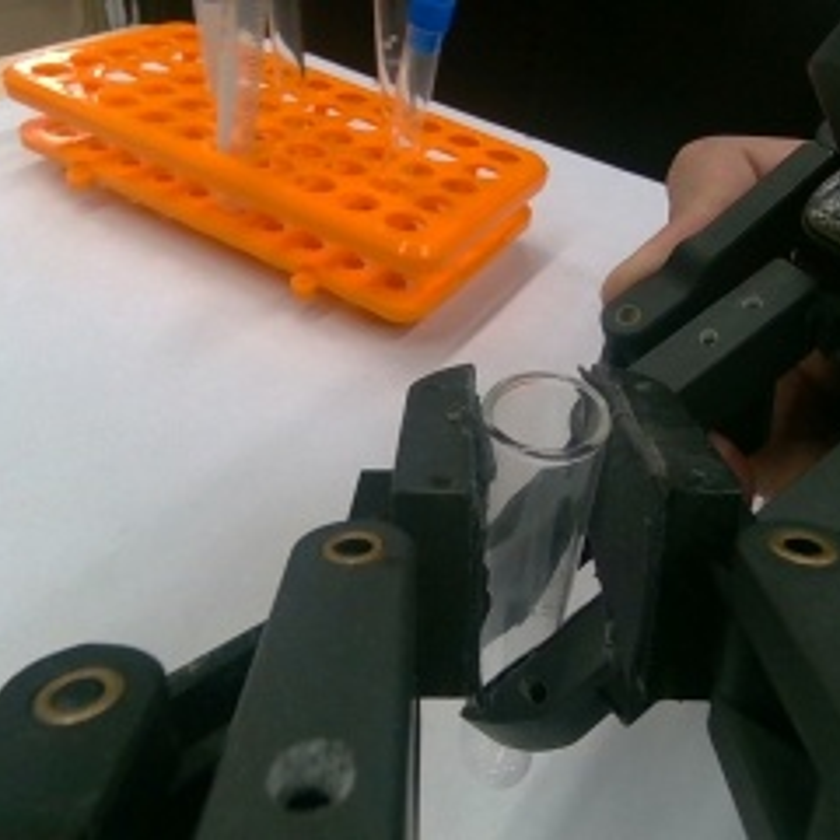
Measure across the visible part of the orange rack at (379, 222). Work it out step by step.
True size ≈ 24.6 cm
Edge pixels: (10, 72), (495, 251)
Size in the image = √((495 − 10)² + (251 − 72)²) = 517 px
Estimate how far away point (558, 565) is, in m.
0.100
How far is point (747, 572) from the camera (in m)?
0.068
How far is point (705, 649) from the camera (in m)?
0.082
